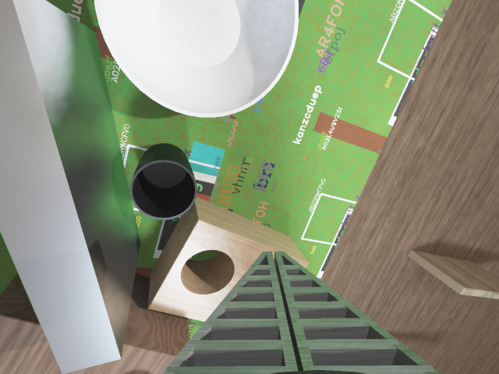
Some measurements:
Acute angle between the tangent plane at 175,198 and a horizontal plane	89 degrees
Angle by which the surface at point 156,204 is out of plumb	1 degree
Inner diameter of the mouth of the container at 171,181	38 mm
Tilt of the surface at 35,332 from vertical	90 degrees
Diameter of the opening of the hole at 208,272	42 mm
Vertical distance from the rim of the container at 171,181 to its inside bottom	52 mm
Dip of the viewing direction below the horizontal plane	64 degrees
